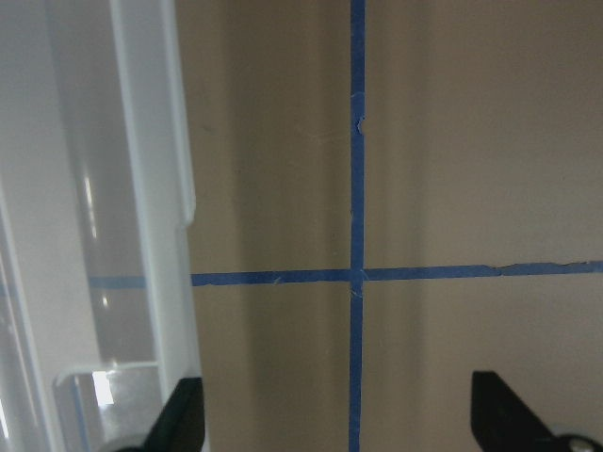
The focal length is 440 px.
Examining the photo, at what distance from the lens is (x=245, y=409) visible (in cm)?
37.0

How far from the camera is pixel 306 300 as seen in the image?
13.69 inches

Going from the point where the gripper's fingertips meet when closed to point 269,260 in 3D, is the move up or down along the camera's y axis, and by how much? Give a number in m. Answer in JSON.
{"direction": "up", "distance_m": 0.031}

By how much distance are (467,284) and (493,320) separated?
4.0cm

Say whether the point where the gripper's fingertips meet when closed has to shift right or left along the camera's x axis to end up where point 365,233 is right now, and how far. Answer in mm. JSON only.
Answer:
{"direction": "right", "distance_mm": 36}

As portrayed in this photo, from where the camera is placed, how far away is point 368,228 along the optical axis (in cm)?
33.5

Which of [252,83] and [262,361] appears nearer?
[252,83]

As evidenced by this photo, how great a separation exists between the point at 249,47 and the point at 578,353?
362 mm

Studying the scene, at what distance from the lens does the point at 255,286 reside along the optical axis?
343 millimetres

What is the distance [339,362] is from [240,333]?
8.5 centimetres

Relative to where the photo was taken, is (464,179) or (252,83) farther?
(464,179)

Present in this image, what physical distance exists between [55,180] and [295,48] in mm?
196

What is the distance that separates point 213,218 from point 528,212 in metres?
0.241

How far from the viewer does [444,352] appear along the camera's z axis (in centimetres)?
36.4

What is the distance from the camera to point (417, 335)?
0.359 m

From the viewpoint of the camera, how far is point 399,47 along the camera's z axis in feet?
0.999

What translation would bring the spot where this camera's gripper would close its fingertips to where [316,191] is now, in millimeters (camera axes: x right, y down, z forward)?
(-2, -83, 167)

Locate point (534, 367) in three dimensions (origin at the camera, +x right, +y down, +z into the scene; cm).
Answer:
(19.6, 12.0, 37.1)

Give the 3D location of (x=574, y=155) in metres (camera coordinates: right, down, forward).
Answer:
(0.203, -0.053, 0.328)

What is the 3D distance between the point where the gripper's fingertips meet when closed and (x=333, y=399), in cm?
22.9

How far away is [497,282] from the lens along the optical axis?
0.350 metres

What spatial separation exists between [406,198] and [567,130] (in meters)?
0.128

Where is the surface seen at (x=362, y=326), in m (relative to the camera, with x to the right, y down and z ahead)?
(0.048, 0.081, 0.355)

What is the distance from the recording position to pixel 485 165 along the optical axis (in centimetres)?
32.7

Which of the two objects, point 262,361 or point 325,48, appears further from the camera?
point 262,361
